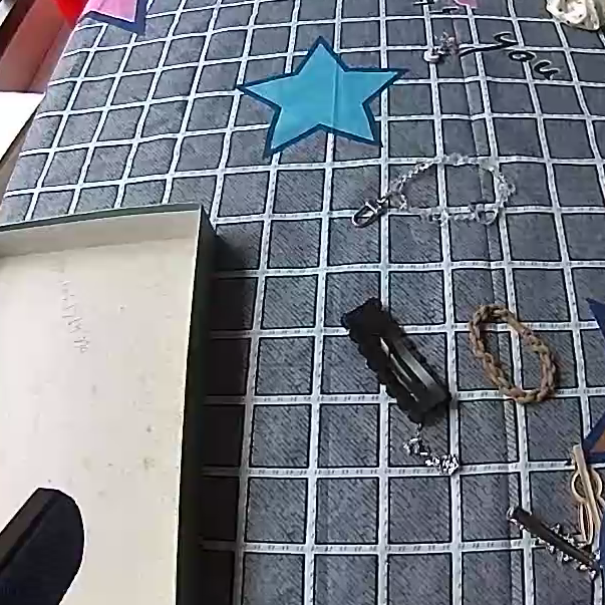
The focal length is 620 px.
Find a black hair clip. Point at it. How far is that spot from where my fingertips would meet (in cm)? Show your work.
Where the fingertips would meet: pixel (337, 478), depth: about 13.1 cm
Black hair clip: pixel (383, 343), depth: about 36.7 cm
Forward = object depth - fingertip depth = 36.7 - 13.1 = 23.6 cm
Right of the fingertips: about 2.7 cm
Down from the fingertips: about -1.9 cm
Straight-line distance = sqrt(forward^2 + right^2 + down^2) = sqrt(23.6^2 + 2.7^2 + (-1.9)^2) = 23.8 cm
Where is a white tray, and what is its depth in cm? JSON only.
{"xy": [55, 357], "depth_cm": 38.2}
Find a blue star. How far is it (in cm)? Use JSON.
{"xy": [322, 94], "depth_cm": 46.9}
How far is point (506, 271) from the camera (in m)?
0.383
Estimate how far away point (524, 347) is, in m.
0.359
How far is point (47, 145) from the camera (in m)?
0.476
